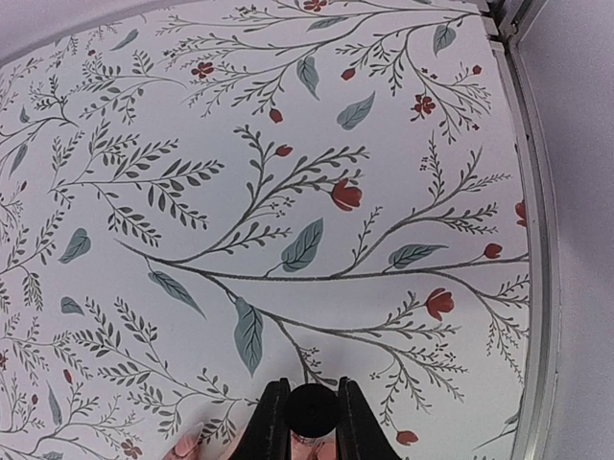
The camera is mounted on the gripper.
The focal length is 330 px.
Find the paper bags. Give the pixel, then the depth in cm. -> I can't see the paper bags here.
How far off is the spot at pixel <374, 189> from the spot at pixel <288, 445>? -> roughly 13.3 centimetres
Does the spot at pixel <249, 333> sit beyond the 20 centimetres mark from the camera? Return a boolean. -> false
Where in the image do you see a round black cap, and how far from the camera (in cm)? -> <311, 409>, 7.5 centimetres
